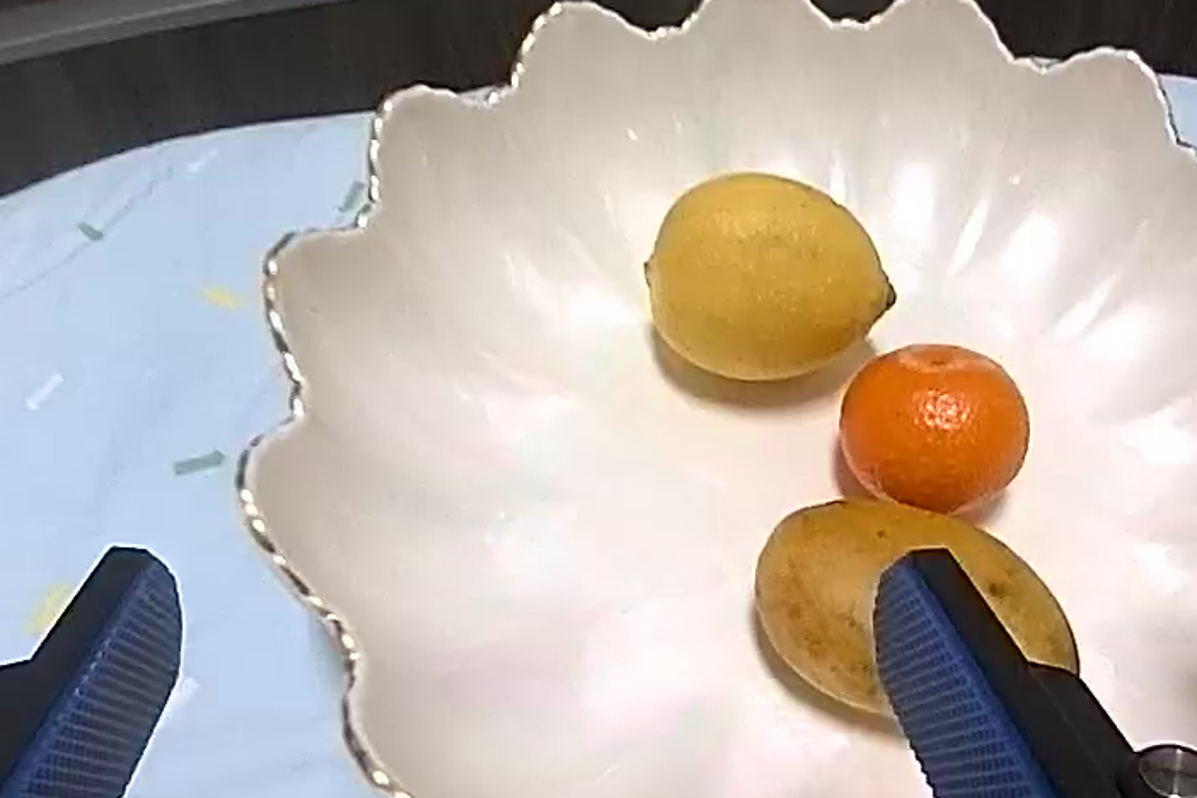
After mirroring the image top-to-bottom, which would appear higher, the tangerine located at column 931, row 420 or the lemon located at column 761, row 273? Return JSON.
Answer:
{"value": "the tangerine"}
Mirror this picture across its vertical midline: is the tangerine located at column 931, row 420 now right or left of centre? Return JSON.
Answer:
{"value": "left"}
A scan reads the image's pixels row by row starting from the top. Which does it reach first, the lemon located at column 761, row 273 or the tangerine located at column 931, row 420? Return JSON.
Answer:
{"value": "the lemon"}
